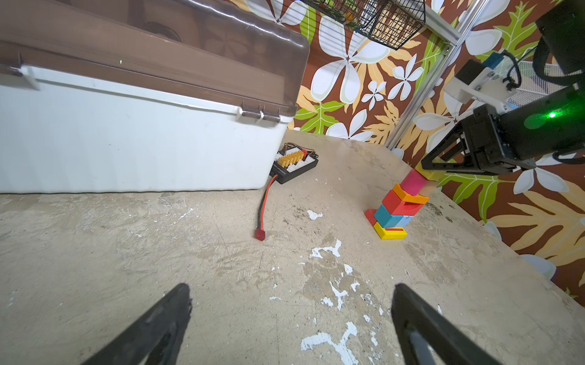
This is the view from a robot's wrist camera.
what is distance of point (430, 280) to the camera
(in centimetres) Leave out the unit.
33.2

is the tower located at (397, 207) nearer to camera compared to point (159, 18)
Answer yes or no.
no

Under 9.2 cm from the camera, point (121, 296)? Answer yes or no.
no

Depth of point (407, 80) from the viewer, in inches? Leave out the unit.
29.0

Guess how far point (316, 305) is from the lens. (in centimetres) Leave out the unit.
23.6

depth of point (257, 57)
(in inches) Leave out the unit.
8.7

